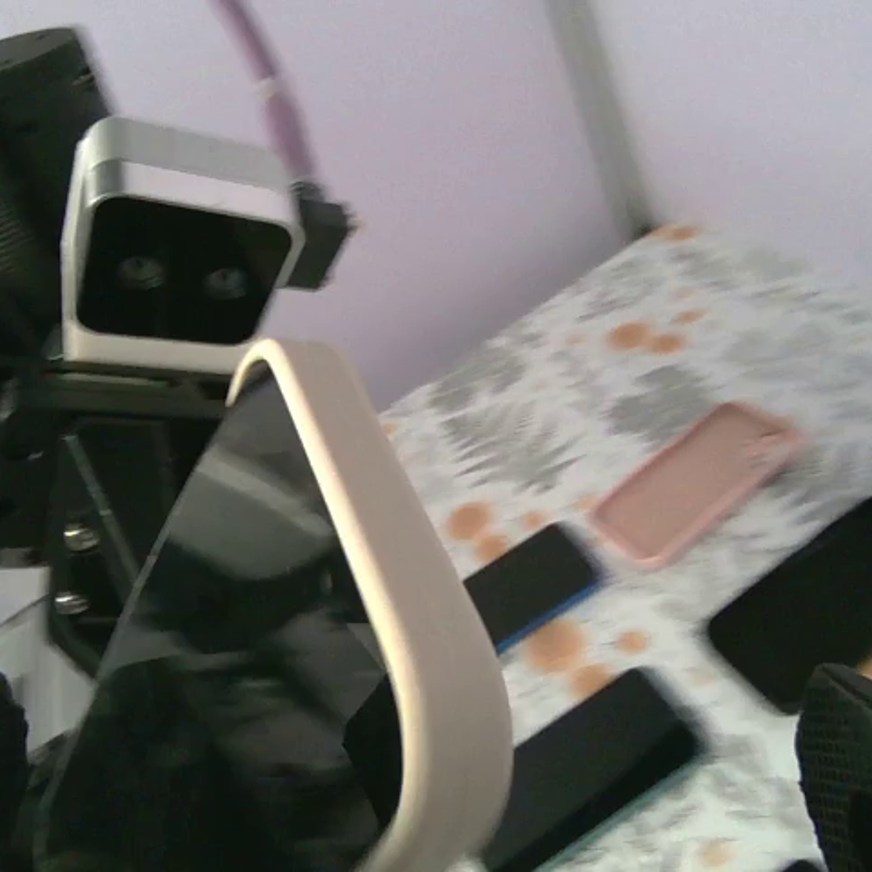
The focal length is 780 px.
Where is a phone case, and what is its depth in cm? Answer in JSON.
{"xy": [700, 476], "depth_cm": 57.1}
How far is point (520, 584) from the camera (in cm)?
56.9
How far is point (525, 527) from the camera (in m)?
0.614
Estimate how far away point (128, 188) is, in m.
0.147
